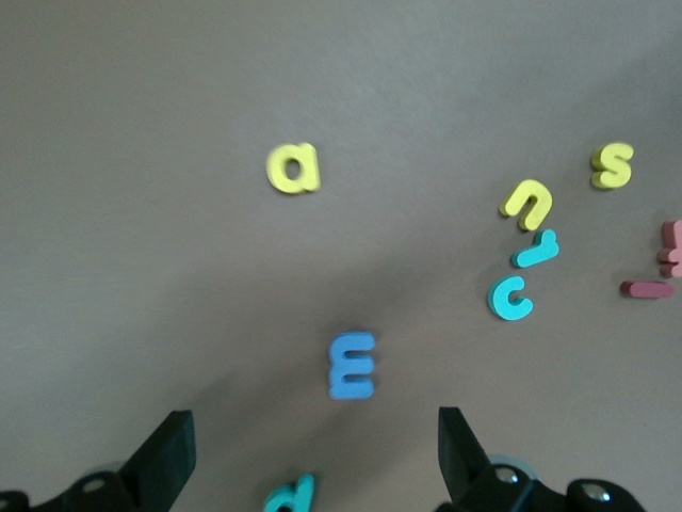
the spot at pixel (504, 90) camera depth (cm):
23
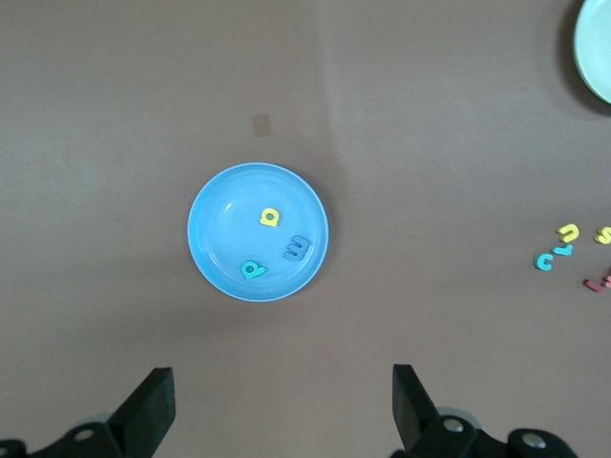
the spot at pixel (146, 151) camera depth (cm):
53
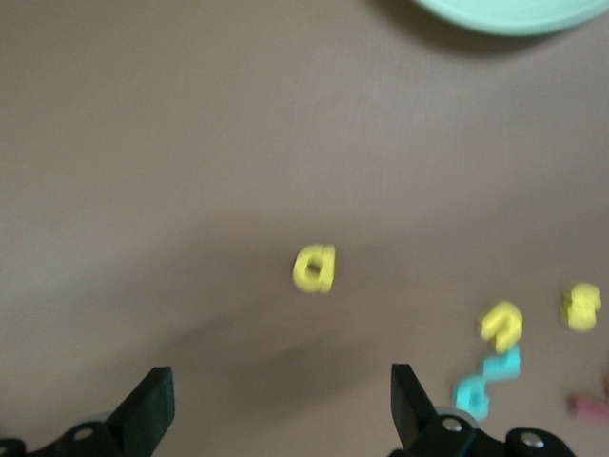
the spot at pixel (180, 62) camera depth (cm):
22
